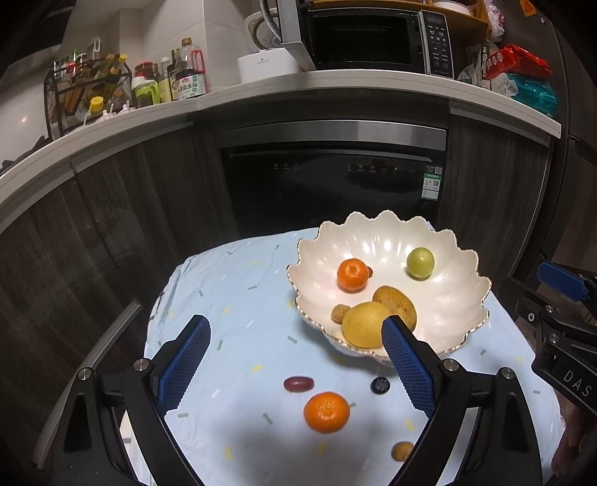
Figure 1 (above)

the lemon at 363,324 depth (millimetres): 228
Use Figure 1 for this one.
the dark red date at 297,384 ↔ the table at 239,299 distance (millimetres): 170
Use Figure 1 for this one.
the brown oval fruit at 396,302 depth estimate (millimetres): 262
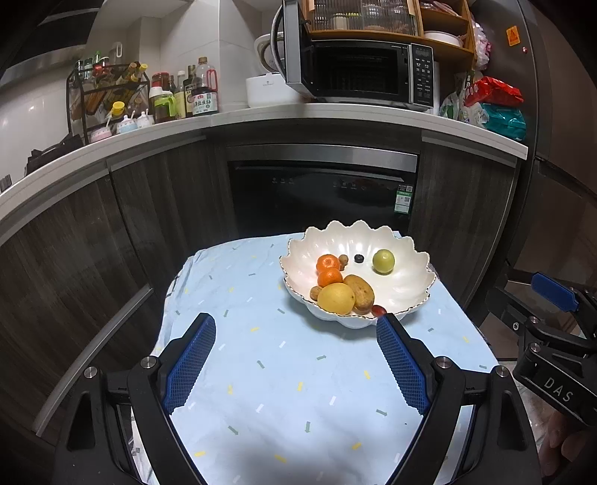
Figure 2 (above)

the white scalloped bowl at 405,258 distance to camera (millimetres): 444
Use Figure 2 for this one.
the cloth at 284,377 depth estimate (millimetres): 288
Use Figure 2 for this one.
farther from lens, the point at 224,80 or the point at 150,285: point at 224,80
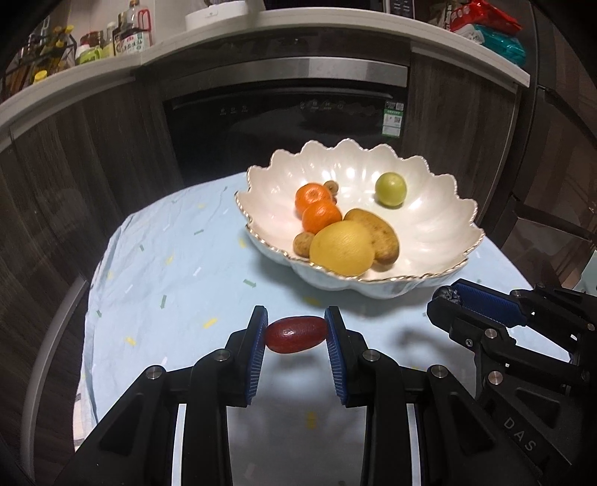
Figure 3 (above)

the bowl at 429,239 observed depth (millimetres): 250
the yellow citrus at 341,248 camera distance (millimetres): 186
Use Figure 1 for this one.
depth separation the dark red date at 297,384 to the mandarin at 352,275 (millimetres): 94
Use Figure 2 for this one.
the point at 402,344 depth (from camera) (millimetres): 82
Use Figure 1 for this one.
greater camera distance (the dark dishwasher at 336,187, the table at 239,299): dark dishwasher
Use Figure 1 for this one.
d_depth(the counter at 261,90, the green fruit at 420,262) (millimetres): 105
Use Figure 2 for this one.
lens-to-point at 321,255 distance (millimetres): 490
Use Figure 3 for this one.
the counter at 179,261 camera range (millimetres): 254
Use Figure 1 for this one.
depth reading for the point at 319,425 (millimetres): 171
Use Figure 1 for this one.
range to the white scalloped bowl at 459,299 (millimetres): 265
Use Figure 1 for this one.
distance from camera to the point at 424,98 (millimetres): 342
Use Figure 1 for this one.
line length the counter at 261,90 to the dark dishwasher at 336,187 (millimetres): 301
